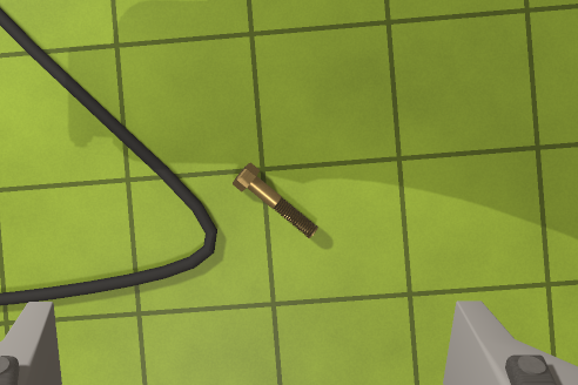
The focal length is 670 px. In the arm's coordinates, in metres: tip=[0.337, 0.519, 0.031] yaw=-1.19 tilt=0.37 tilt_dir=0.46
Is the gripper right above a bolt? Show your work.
Bolt: pixel (273, 200)
Going straight down, the gripper lands at: (243, 246)
Error right in the picture ≈ 0.011 m
Error up in the picture ≈ 0.019 m
Picture right, in the arm's axes = (cos(yaw), sin(yaw)) = (cos(-1.19), sin(-1.19)) = (0.372, -0.928)
Picture up, in the arm's axes = (-sin(yaw), cos(yaw)) = (0.928, 0.372)
Move = error right × picture right + error up × picture up = 0.011 × (0.372, -0.928) + 0.019 × (0.928, 0.372) = (0.022, -0.003) m
New position = tip + move = (0.337, 0.519) + (0.022, -0.003) = (0.359, 0.516) m
Length of the move = √(0.022² + (-0.003)²) = 0.022 m
Lined up (within 0.02 m)? 0.022 ≥ 0.02, so no
